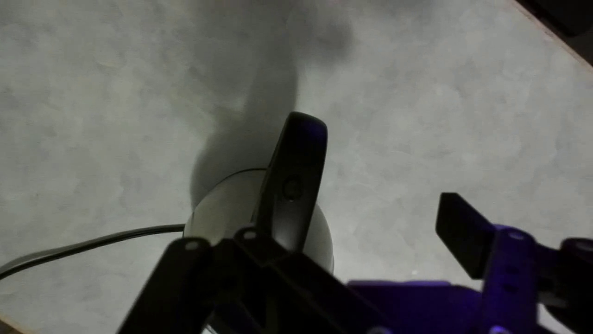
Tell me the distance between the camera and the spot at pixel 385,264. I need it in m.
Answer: 0.483
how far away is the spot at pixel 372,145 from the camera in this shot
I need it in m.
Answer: 0.471
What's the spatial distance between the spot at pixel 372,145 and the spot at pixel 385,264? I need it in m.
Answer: 0.169
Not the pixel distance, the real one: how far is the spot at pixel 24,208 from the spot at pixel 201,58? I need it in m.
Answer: 0.294
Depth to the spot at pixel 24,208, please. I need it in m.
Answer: 0.431
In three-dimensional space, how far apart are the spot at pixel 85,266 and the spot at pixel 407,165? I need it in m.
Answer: 0.451
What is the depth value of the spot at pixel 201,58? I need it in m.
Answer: 0.442
